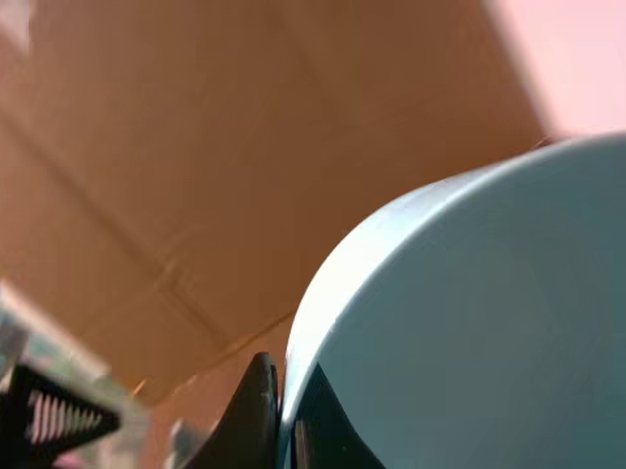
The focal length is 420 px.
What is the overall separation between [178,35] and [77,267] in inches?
15.10

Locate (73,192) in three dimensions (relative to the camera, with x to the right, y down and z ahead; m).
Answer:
(-0.353, -0.063, 0.593)

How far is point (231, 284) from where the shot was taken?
2.237ft

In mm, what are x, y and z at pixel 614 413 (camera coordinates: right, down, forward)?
(102, 61, 153)

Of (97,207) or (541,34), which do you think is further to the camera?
(97,207)

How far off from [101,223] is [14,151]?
0.501ft

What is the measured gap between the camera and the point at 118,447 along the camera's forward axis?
30.62 inches

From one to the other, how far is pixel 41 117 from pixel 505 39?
64.3cm

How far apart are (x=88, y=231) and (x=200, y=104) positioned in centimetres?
26.1

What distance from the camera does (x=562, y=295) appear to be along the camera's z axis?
5.88 inches

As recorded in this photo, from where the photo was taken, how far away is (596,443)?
15.4 centimetres

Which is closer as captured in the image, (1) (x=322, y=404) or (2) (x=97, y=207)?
(1) (x=322, y=404)

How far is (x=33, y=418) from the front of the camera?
0.824 ft

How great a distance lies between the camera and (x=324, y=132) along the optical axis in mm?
607

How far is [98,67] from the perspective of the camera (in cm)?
53.6

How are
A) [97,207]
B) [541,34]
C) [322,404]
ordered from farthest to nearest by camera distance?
1. [97,207]
2. [541,34]
3. [322,404]

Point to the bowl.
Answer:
(515,300)

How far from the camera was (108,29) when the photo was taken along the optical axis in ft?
1.714
